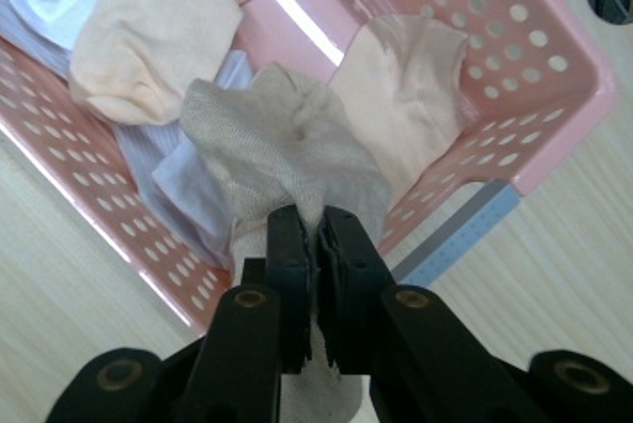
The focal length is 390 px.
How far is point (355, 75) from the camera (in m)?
0.238
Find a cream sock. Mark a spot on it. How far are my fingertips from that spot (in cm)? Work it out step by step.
Where the fingertips would meet: pixel (306, 236), depth ≈ 11.2 cm
Cream sock: pixel (154, 43), depth ≈ 20.9 cm
Forward = object depth − fingertip depth = 20.9 − 11.2 = 9.7 cm
Right of the fingertips ≈ -7.5 cm
Down from the fingertips ≈ -9.8 cm
Total distance = √(forward² + right² + down²) = √(9.7² + (-7.5)² + (-9.8)²) = 15.7 cm
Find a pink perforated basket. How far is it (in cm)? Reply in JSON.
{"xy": [537, 81], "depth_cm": 19.4}
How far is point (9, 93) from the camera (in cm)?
17.4
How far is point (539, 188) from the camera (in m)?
0.254
